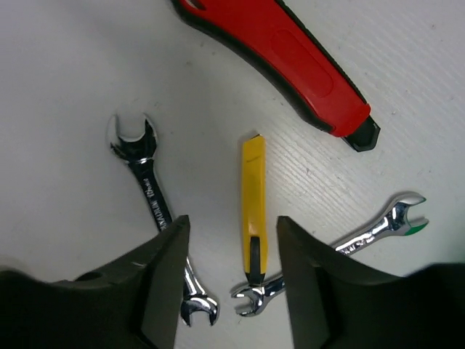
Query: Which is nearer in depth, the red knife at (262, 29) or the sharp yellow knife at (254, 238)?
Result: the red knife
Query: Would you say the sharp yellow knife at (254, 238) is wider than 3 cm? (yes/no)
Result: no
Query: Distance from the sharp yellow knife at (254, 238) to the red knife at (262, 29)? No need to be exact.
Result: 5 in
